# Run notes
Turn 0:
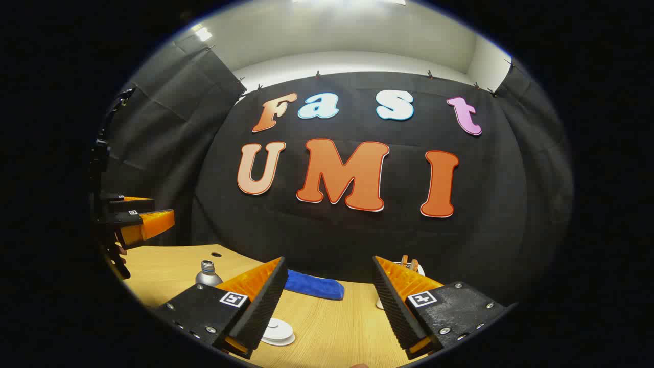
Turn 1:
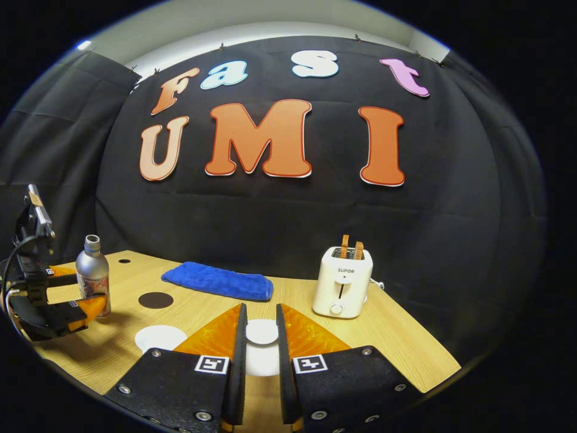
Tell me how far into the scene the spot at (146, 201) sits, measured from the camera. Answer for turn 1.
Approximately 0.679 m
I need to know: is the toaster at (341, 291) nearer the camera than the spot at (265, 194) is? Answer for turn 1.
Yes
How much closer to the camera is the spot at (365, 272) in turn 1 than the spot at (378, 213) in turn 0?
0.239 m
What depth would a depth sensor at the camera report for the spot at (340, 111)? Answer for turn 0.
Approximately 0.786 m
